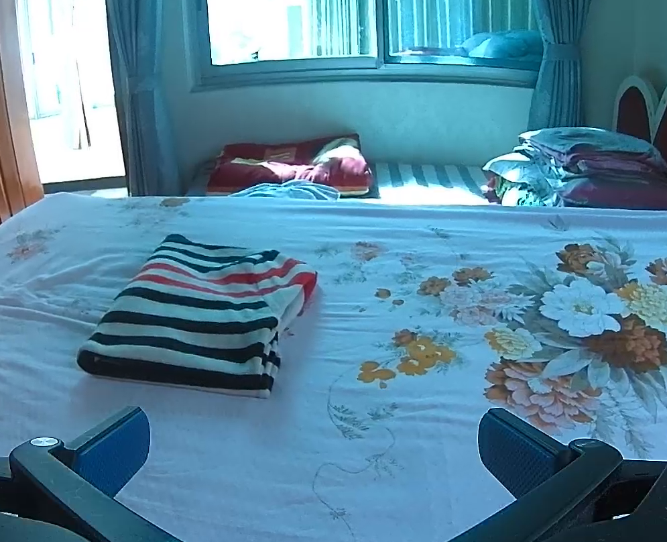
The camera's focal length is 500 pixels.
Operator: Which is nearer in depth, the spot at column 438, row 374 or the spot at column 503, row 188?
Robot: The spot at column 438, row 374
Operator: Does the spot at column 592, row 268 or the spot at column 573, row 26 sit farther from the camera?
Robot: The spot at column 573, row 26
Operator: How far apart, point to point, are the spot at column 573, row 26 and the spot at column 110, row 291?
Robot: About 215.7 centimeters
Operator: What's the camera's distance to the spot at column 110, row 291?
Robot: About 67.5 centimeters
Operator: Check whether the distance from the camera to the spot at column 37, row 257 exceeds 40 centimeters. Yes or no?
Robot: Yes
Operator: In this photo, does the spot at column 297, row 116 lie less than 390 centimeters from the point the shot was taken from? Yes or no?
Robot: Yes
